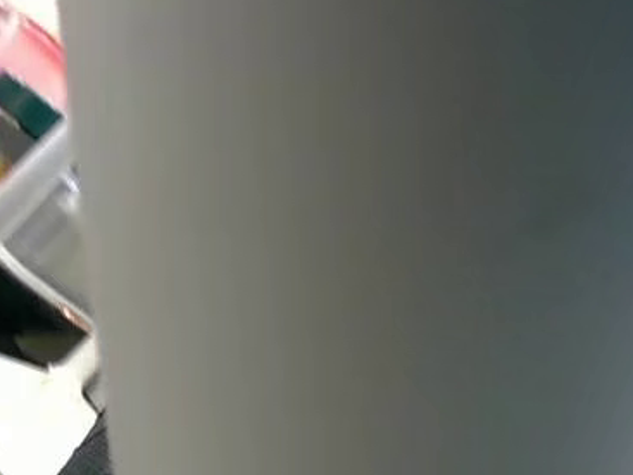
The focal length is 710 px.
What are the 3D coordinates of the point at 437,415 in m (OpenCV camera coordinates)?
(0.009, 0.014, 0.054)

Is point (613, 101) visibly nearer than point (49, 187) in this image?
Yes

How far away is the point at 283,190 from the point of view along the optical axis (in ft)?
0.168

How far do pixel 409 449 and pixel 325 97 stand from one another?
27 millimetres

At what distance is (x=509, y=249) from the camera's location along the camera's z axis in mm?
52

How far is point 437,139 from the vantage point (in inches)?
1.96

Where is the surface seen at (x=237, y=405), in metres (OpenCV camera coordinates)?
(-0.006, 0.013, 0.053)

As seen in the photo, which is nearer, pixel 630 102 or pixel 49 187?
pixel 630 102

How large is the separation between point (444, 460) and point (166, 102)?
34 millimetres

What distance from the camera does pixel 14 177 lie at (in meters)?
0.550

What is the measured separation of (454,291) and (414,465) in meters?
0.013

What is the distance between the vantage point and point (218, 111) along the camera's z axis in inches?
1.99

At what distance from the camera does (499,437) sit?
5.5 centimetres

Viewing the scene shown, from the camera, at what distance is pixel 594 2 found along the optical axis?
0.158 ft

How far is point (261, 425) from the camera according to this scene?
52mm

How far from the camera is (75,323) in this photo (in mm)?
882

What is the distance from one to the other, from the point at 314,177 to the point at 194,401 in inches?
0.78

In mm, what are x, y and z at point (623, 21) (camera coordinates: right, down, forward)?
(20, -14, 49)

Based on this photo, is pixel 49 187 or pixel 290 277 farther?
pixel 49 187
